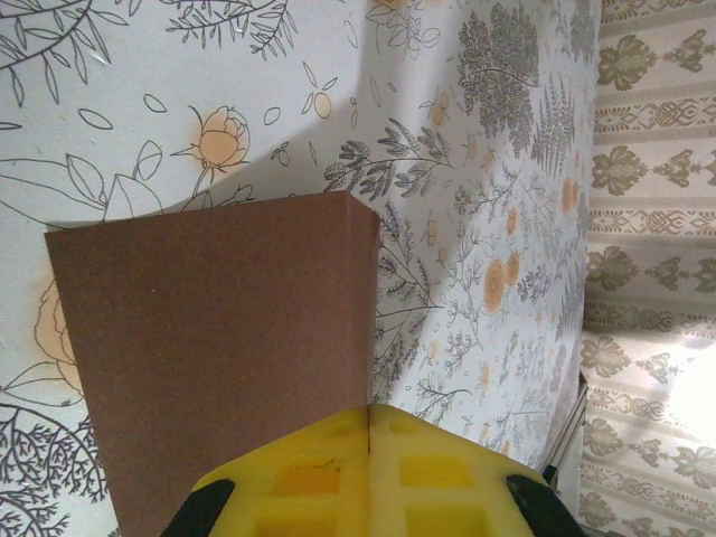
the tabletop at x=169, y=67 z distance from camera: 0.114 m
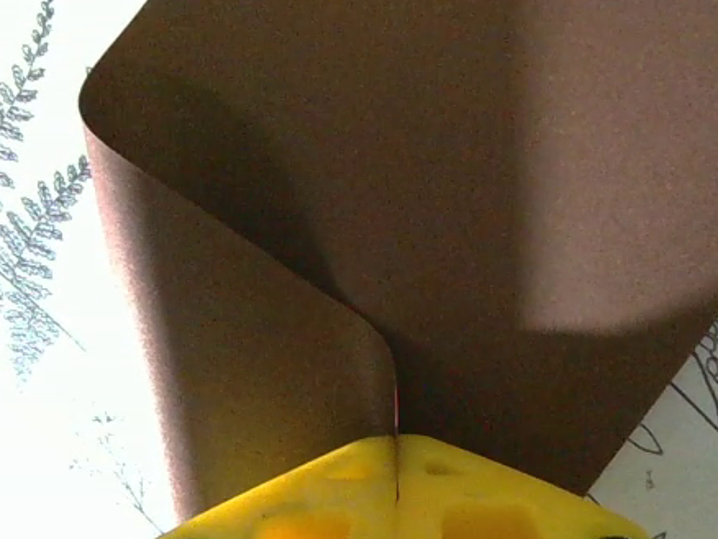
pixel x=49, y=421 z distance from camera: 0.116 m
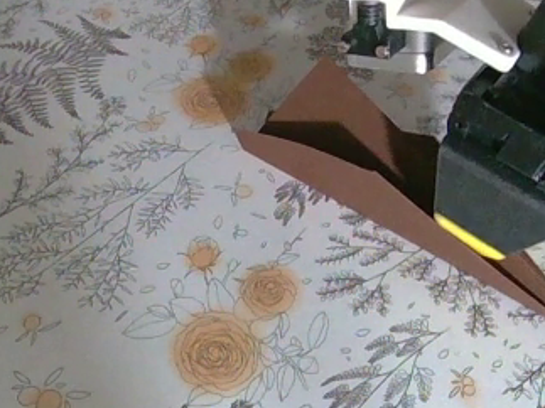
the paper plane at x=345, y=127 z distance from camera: 0.358 m
